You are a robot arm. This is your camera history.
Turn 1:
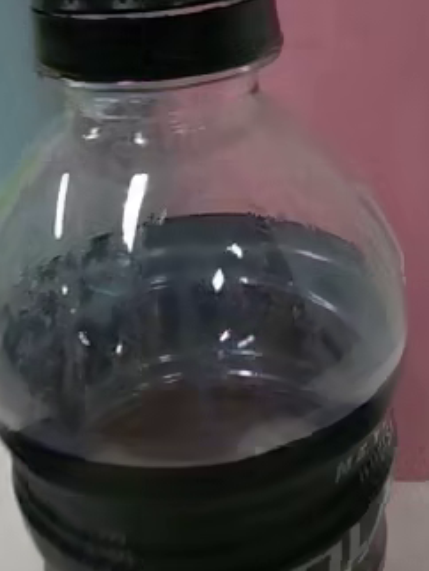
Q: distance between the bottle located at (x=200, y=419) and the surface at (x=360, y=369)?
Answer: 0.024 meters
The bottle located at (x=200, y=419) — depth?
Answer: 0.089 meters
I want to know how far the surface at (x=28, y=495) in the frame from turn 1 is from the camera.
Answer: 0.108 meters
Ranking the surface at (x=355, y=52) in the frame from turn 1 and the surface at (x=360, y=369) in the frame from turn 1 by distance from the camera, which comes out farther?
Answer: the surface at (x=355, y=52) in the frame from turn 1
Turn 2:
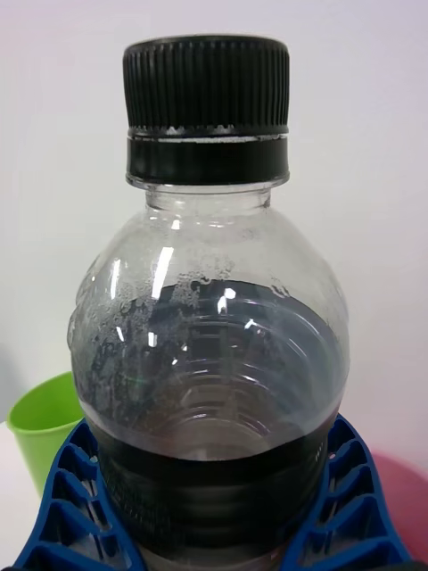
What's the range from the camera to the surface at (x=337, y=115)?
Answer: 0.251 meters
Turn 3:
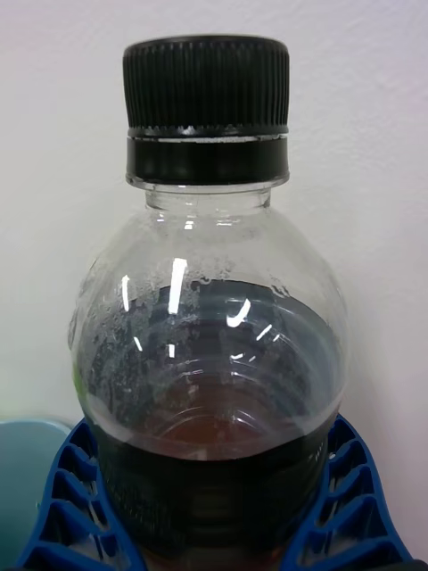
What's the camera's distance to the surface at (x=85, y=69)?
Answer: 0.186 meters
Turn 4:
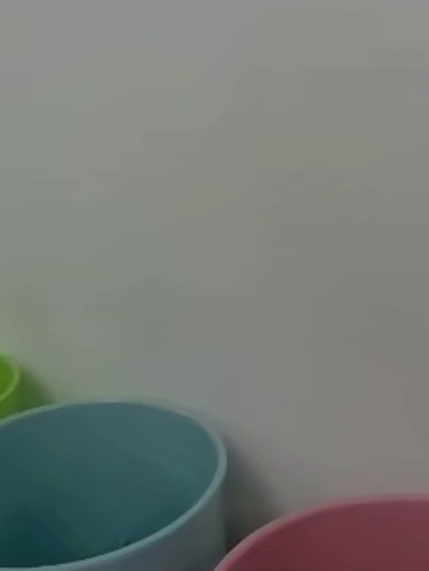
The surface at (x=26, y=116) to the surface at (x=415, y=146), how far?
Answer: 0.260 meters
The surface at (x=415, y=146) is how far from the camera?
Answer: 0.299 meters
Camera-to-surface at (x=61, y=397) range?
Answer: 0.511 meters
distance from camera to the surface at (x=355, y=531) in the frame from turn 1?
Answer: 0.107 meters
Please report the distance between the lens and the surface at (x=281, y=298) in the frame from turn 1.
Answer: 0.093 meters
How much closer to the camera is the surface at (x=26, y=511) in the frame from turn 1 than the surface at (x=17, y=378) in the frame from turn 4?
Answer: 0.390 meters
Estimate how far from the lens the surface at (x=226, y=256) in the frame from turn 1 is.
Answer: 0.093 meters
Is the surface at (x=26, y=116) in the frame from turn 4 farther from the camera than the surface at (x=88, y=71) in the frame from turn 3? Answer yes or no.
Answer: yes
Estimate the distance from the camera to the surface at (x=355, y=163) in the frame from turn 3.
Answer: 0.166 meters
